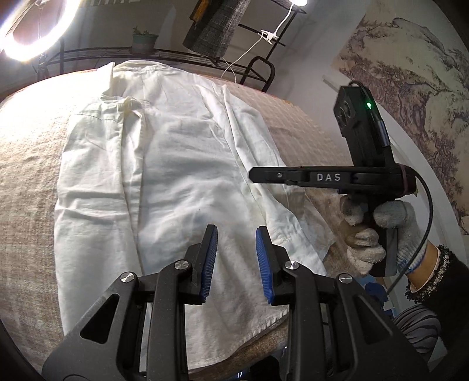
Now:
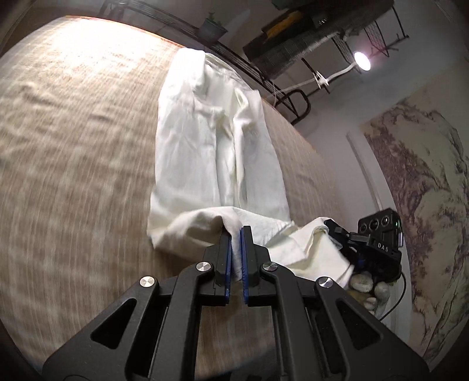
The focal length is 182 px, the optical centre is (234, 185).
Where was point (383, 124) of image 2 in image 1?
[353, 52]
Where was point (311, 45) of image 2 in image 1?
[237, 7]
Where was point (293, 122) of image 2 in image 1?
[264, 89]
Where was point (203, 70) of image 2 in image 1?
[111, 75]
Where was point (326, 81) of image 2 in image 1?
[274, 34]
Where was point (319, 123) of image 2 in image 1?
[293, 80]
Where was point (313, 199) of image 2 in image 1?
[293, 148]
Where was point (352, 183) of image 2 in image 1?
hidden
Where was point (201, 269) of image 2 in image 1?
on the gripper
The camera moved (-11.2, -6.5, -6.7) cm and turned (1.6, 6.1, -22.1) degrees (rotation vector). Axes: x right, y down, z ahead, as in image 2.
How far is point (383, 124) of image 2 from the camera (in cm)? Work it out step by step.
Same point in image 1: (353, 52)
Lens distortion: too large to triangulate
Depth by eye ≈ 91.5 cm
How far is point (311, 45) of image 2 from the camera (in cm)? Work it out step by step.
Same point in image 1: (237, 7)
Lens distortion: too large to triangulate
Depth by eye ≈ 60.4 cm
